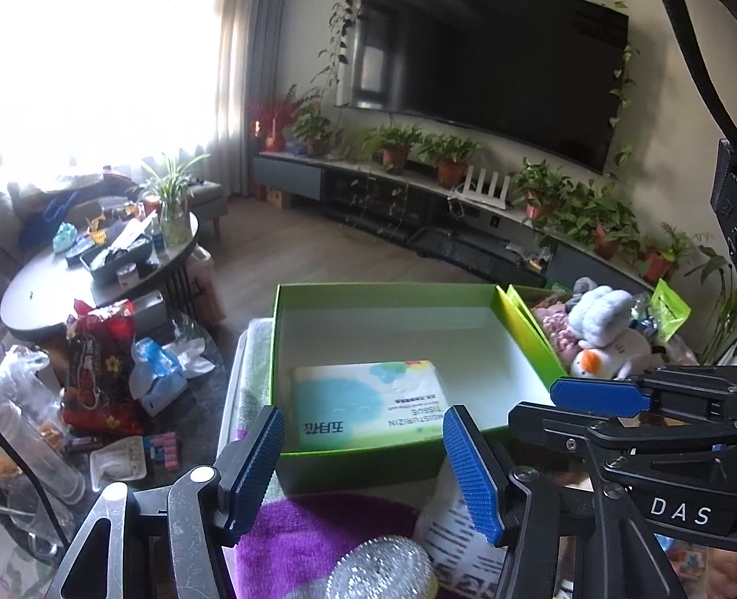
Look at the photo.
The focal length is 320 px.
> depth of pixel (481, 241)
158.2 centimeters.
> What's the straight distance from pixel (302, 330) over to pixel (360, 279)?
116.9 centimeters.
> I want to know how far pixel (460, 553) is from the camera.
15.4 centimeters.
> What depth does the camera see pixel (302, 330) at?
35.2 centimeters.
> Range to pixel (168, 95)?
160.6 centimeters.
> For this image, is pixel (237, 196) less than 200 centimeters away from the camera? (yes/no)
No.
